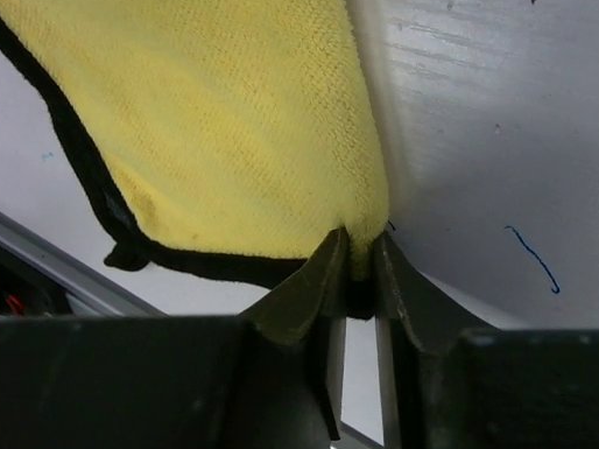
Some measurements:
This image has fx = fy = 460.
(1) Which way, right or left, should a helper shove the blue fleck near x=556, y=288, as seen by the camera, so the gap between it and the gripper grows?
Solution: Right
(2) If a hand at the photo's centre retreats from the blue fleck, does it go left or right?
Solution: Left
